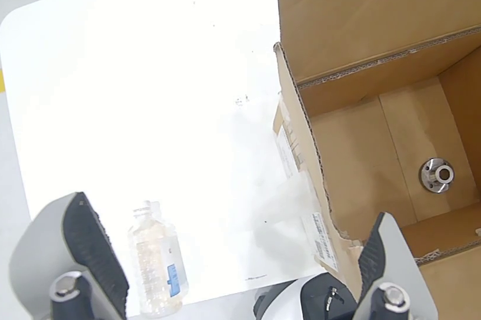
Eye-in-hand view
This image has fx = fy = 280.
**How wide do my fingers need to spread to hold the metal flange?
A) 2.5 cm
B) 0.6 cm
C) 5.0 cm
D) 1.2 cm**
C)

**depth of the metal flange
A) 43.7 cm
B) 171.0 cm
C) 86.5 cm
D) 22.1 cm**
A)

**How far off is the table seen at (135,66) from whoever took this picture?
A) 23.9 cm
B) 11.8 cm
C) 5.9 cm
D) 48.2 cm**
D)

